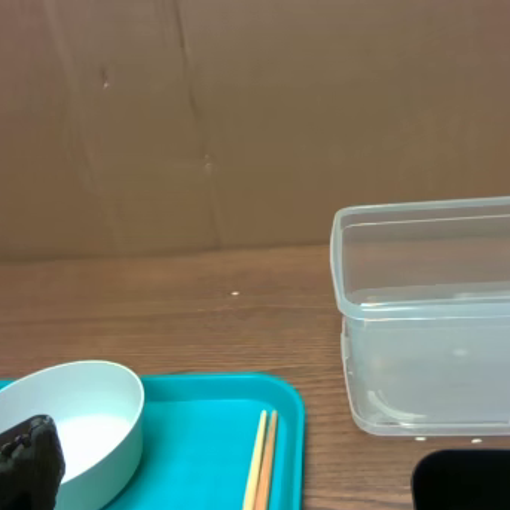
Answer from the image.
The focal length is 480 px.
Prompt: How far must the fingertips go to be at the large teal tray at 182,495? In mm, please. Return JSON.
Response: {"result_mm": 246}

